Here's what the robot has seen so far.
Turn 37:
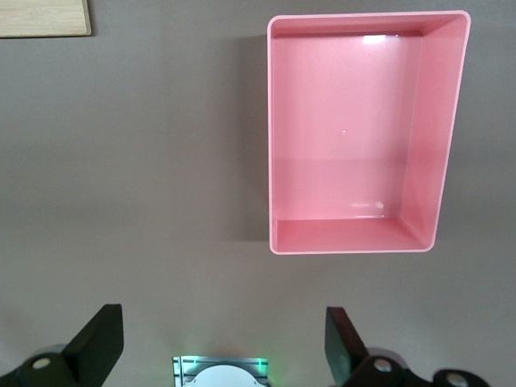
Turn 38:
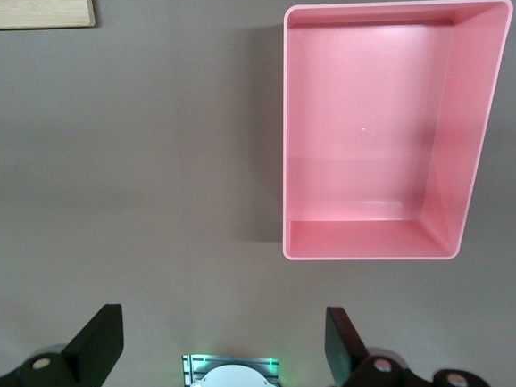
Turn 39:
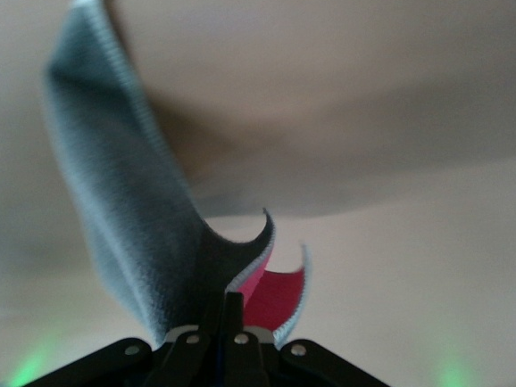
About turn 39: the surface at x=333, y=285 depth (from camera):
12.9 inches
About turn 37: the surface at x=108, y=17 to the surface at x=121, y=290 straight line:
18.5 inches
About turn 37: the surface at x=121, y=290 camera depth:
25.6 inches
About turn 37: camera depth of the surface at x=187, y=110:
21.1 inches
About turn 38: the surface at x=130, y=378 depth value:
28.7 inches
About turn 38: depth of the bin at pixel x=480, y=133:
16.2 inches
